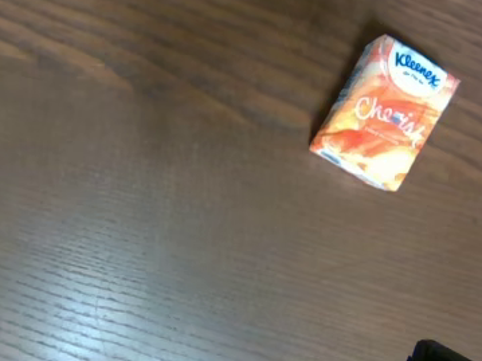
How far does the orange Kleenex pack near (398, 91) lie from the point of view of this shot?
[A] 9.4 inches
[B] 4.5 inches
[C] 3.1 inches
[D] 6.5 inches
A
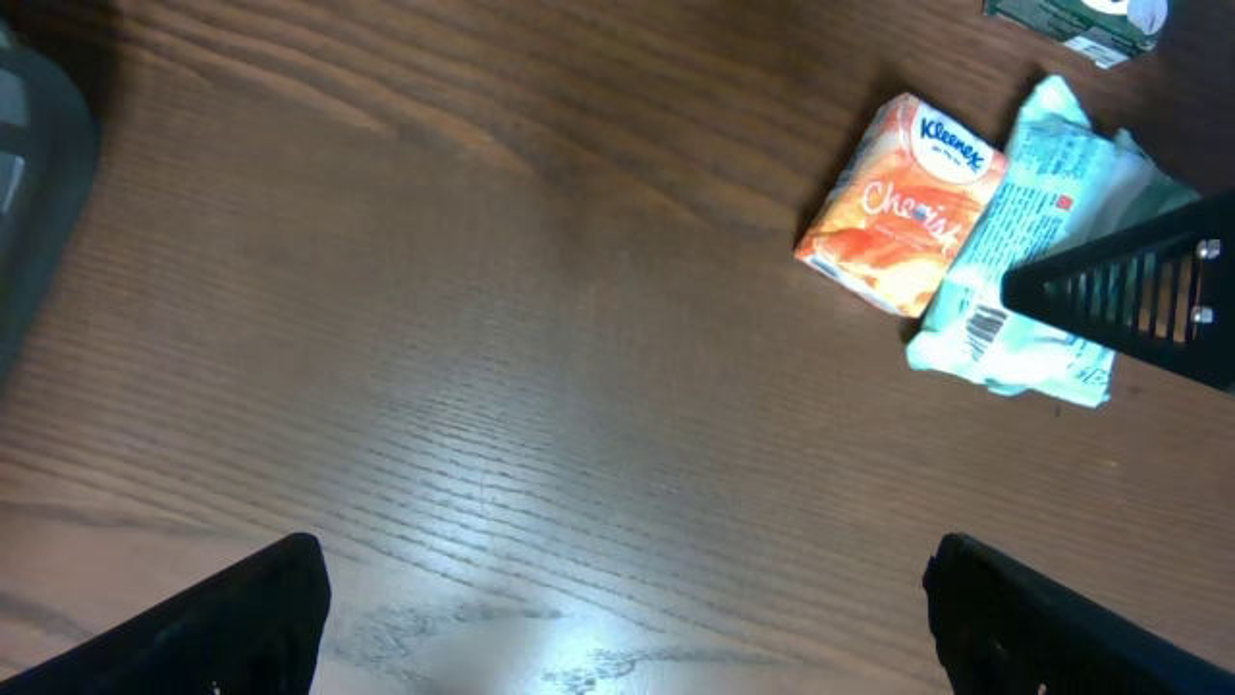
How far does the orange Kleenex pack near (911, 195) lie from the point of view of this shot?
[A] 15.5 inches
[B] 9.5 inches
B
